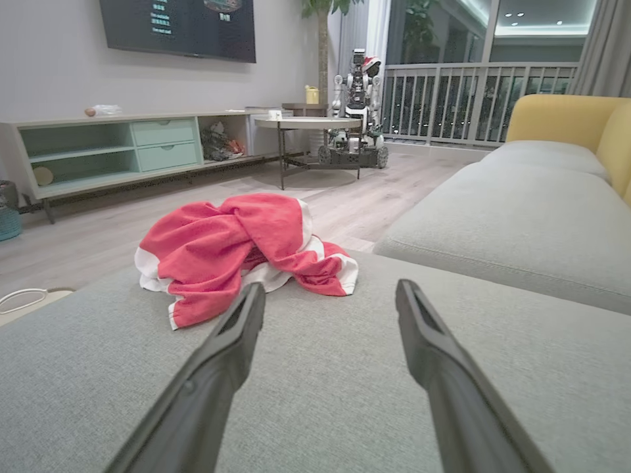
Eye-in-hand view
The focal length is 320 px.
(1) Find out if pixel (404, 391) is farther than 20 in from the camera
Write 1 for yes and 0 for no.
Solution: 0
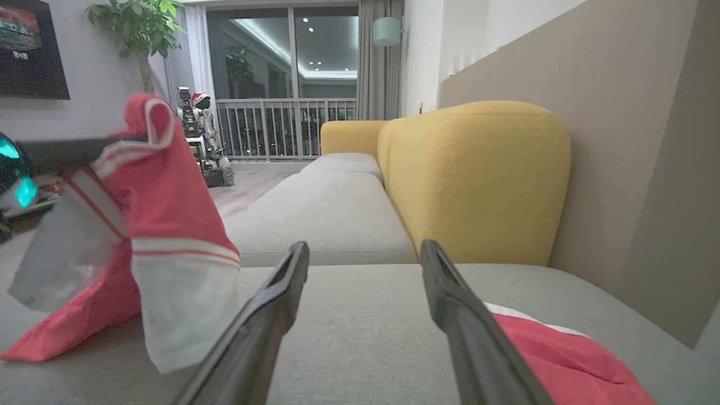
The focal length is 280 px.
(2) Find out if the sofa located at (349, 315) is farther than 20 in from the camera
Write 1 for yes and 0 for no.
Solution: 0
